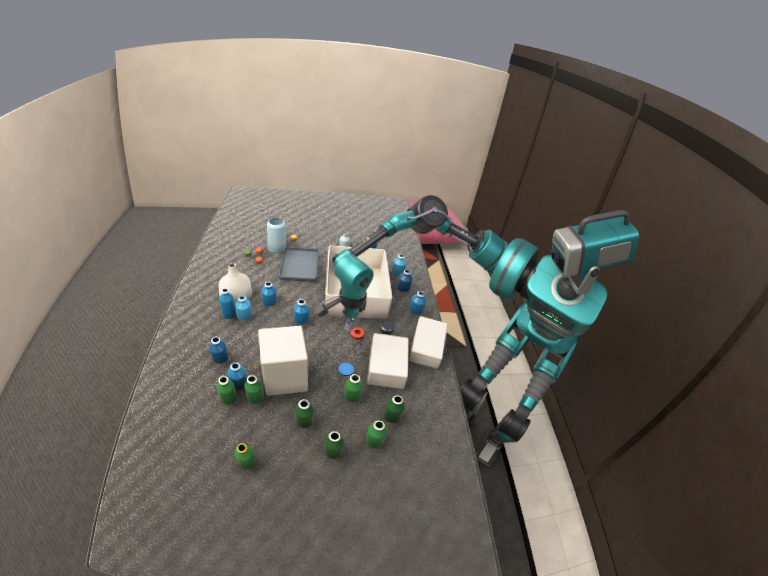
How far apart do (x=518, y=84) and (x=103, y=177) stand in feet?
10.548

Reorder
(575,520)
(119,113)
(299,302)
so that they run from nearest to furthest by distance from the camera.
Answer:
(299,302)
(575,520)
(119,113)

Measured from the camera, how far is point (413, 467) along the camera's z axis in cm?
80.5

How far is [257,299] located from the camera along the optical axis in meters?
1.152

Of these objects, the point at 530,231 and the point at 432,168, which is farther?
the point at 432,168

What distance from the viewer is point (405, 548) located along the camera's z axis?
649 mm

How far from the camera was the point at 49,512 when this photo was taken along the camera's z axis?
3.032 feet

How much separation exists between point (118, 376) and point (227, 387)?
4.146ft

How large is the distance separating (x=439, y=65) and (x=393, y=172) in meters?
0.925

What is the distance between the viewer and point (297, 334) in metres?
0.887

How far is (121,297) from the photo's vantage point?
1960 millimetres

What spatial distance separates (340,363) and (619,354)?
115.8cm

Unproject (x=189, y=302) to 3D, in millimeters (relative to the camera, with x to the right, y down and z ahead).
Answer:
(-628, 47, 1089)

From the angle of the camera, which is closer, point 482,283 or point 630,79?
point 630,79

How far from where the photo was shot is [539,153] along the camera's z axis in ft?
6.656

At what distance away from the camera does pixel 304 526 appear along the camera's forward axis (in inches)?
25.86

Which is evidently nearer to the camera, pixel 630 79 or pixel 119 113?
pixel 630 79

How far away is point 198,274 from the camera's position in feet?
3.923

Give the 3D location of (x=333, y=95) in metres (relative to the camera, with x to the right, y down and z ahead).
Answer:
(-0.363, -1.384, 2.413)

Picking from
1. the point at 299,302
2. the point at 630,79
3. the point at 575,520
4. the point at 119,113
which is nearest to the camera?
the point at 299,302

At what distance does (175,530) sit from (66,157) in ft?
8.116

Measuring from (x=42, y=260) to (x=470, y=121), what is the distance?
125.31 inches

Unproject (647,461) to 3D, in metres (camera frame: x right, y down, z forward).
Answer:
(1.010, 0.665, 1.065)
